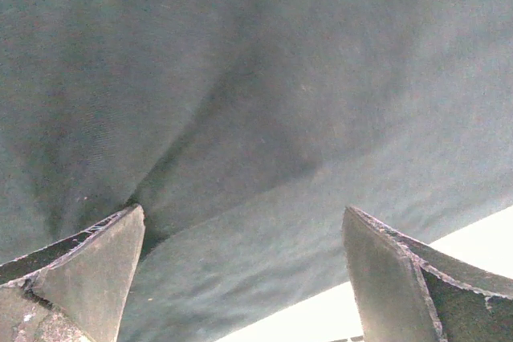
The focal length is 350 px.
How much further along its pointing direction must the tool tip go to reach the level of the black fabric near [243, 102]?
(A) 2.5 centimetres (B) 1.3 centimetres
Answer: (A)
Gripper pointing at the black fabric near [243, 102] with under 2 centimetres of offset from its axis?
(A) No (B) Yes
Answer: (A)
